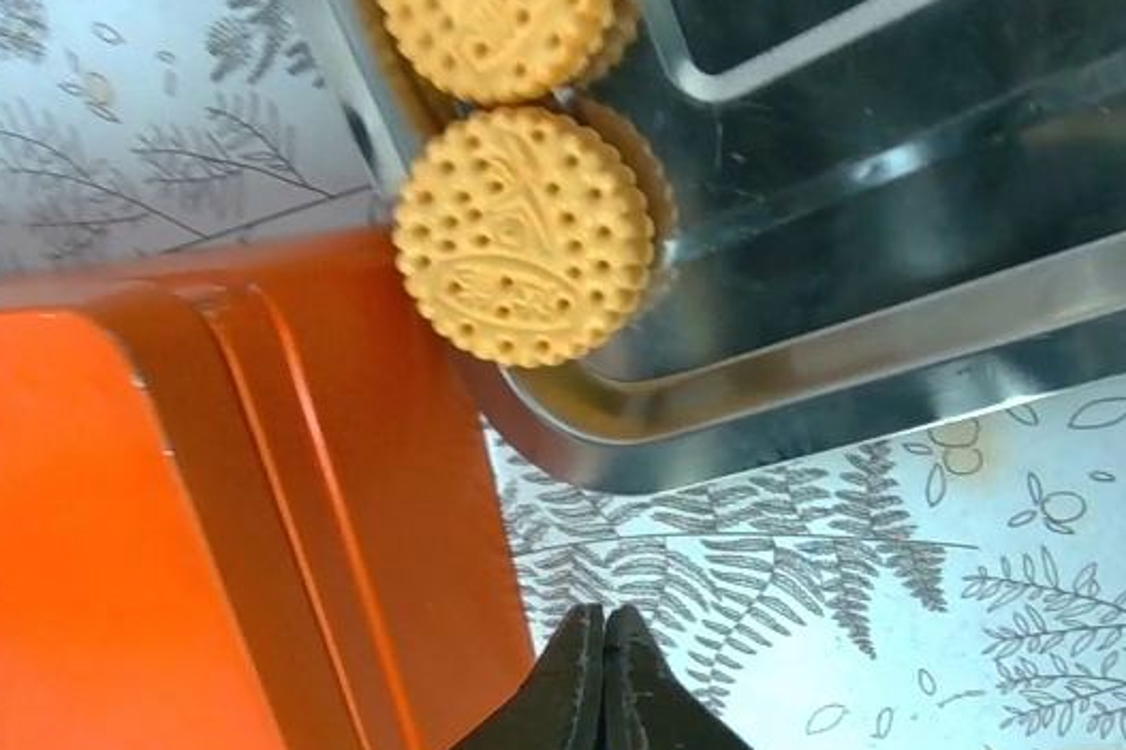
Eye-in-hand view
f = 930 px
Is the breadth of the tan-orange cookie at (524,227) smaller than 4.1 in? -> Yes
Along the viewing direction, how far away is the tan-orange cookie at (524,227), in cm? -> 17.1 cm
